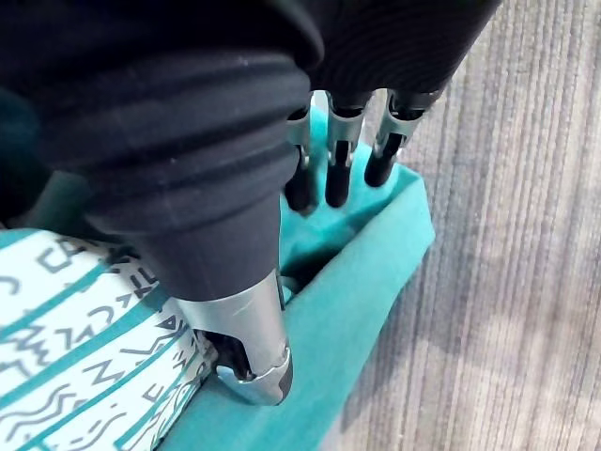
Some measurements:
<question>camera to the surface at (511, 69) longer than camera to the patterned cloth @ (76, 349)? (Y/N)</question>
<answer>Y</answer>
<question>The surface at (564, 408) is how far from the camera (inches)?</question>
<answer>10.7in</answer>
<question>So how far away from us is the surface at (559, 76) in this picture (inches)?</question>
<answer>9.9in</answer>
